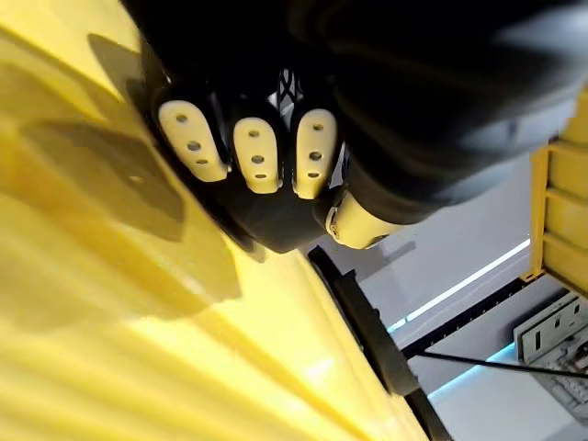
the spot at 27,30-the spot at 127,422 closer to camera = The spot at 127,422.
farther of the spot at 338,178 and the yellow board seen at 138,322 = The spot at 338,178.
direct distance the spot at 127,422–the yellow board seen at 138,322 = 0.018 meters.
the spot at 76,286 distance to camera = 0.052 meters.
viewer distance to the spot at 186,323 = 0.073 meters.
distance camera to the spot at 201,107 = 0.084 meters.
